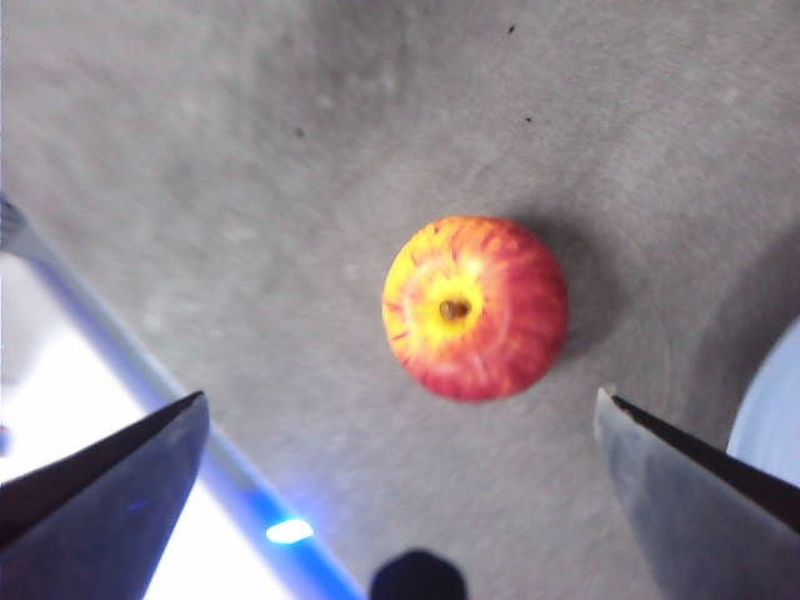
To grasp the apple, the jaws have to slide right.
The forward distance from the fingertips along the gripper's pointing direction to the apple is 7.0 centimetres.
